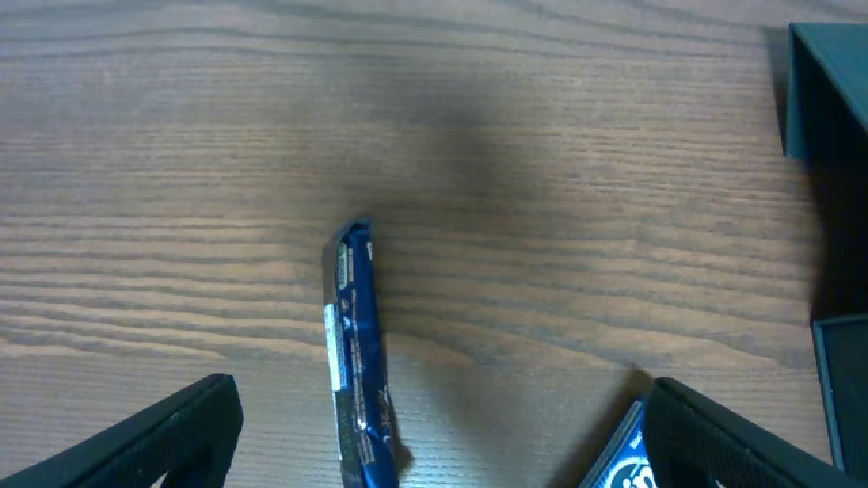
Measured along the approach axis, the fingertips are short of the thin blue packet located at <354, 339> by 101 millimeters.
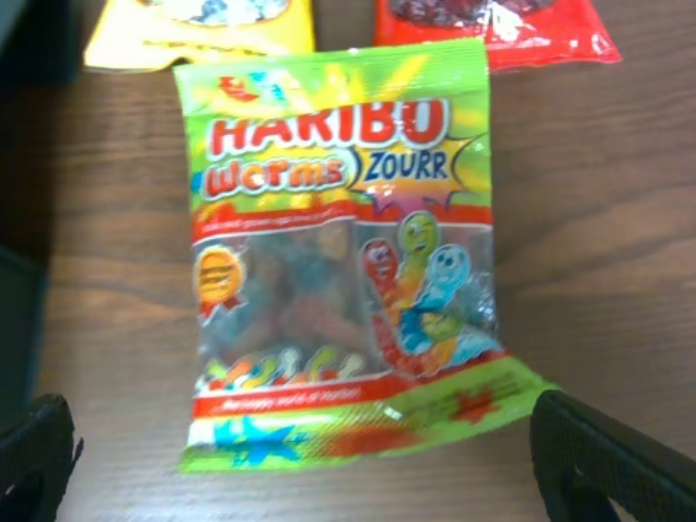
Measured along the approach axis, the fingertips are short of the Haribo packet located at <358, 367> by 78 millimeters.
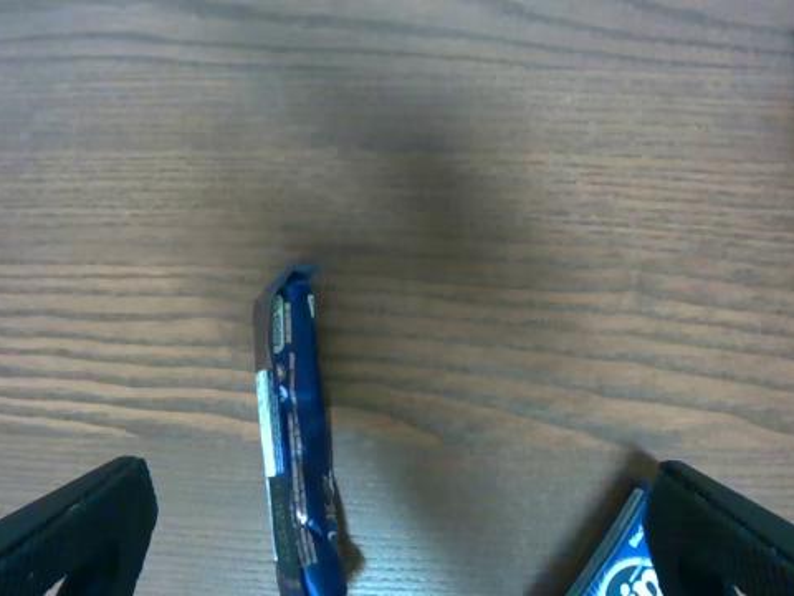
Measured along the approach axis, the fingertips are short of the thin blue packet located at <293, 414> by 100 millimeters.
